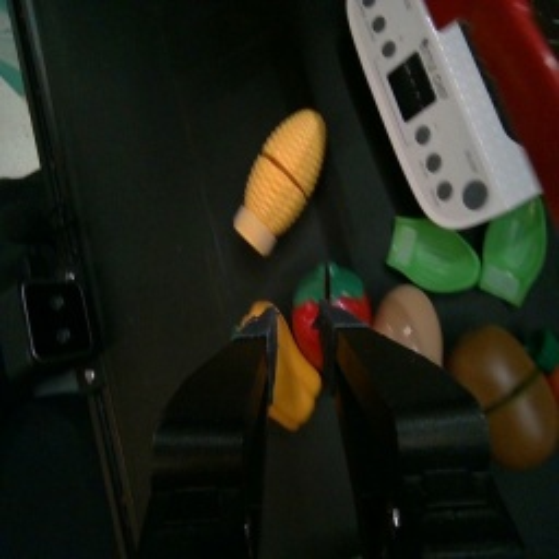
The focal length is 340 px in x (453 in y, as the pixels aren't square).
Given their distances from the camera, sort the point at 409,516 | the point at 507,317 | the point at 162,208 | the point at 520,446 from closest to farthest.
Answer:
the point at 409,516
the point at 520,446
the point at 507,317
the point at 162,208

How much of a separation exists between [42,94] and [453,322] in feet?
1.198

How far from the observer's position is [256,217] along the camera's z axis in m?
0.232

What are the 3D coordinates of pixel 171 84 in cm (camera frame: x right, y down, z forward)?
(-9.1, -12.1, 28.4)

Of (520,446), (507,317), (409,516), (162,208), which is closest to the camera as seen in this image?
(409,516)

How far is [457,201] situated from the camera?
0.214 metres

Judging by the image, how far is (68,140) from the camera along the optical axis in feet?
0.951

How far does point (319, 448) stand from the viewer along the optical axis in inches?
9.18

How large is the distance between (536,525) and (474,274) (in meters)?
0.122

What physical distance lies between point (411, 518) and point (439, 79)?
213mm

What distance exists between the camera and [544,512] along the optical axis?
21.1 cm

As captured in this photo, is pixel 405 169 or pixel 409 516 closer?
pixel 409 516

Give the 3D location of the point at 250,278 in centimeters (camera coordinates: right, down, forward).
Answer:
(-2.3, 0.0, 25.4)

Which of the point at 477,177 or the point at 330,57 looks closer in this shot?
the point at 477,177

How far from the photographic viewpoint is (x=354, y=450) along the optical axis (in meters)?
0.109

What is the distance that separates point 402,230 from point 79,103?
0.278 m

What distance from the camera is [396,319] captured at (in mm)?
205

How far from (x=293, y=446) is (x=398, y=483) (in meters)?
0.174

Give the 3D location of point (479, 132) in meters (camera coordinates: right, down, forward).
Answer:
(0.122, -0.068, 0.209)

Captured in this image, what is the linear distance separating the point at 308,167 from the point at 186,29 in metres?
0.154

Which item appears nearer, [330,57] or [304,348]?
[304,348]

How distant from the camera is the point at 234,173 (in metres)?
0.266

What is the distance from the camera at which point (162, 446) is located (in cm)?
7.0
